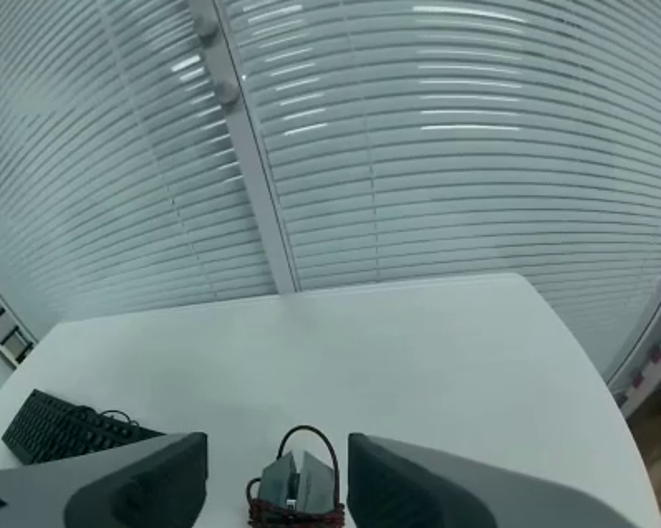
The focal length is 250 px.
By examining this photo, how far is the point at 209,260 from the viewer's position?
1.575 feet

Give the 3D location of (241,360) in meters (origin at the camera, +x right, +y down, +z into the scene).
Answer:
(-0.125, 0.137, 0.322)

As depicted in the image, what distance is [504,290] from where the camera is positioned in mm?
401

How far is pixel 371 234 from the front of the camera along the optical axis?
48.0 cm

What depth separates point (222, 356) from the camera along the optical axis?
329 millimetres

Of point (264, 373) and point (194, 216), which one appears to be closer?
point (264, 373)

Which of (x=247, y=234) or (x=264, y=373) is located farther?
(x=247, y=234)

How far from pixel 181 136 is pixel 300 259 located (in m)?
0.31

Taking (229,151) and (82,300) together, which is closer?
(229,151)

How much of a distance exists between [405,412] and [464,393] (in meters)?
0.08

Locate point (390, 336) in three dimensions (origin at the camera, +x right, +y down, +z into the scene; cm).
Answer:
(8.5, 9.8, 34.0)

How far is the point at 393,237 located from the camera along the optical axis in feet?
1.59

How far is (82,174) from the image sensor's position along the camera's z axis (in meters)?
0.36

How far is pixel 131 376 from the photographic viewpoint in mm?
299

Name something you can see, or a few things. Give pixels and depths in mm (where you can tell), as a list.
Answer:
- keyboard [70,429]: 178 mm
- white table [436,350]: 312 mm
- dark mouse [295,523]

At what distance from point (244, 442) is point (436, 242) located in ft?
1.53

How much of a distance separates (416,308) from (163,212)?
0.49 meters

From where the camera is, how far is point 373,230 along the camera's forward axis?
47.8cm
